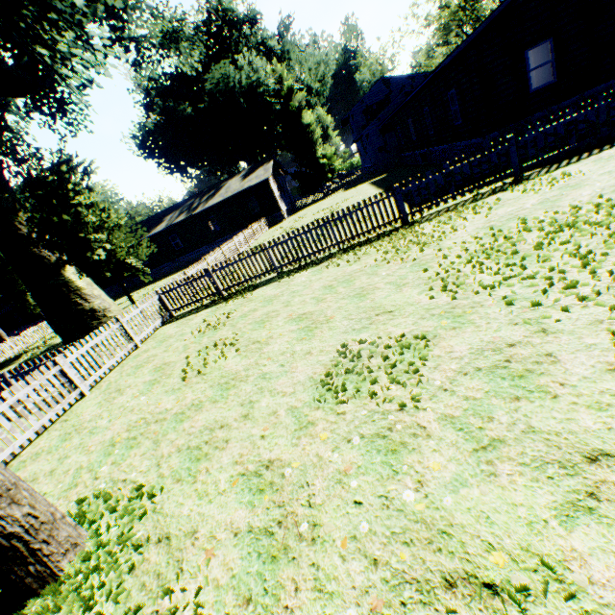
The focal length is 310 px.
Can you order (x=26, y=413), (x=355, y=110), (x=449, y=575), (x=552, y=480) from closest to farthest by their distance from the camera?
(x=449, y=575), (x=552, y=480), (x=26, y=413), (x=355, y=110)

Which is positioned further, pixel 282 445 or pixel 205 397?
pixel 205 397

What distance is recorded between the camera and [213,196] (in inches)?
1302

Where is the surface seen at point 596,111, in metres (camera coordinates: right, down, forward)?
(12.50, -8.47, 13.31)

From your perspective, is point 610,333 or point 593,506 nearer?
point 593,506

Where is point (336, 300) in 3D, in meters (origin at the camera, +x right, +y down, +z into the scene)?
(0.67, -0.17, 7.06)

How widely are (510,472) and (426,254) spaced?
5.63 meters

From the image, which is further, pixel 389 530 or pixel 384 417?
pixel 384 417

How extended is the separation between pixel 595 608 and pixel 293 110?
41667mm

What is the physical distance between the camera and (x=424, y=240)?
8.16m

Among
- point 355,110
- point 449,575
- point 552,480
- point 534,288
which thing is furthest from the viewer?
point 355,110

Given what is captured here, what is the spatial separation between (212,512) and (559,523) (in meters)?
3.04

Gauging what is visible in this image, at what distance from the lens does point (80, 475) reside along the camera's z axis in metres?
5.02

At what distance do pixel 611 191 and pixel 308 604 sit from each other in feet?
27.6

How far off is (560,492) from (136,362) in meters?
9.94

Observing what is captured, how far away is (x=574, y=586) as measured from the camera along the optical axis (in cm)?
176

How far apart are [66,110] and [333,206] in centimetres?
2287

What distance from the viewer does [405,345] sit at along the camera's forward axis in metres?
4.36

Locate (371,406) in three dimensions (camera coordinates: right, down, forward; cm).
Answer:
(76, 118, 366)

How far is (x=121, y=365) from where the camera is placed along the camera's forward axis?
9.70 metres

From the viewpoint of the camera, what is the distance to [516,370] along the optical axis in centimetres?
325

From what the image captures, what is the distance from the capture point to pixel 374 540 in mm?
2395

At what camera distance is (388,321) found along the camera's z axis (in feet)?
17.2
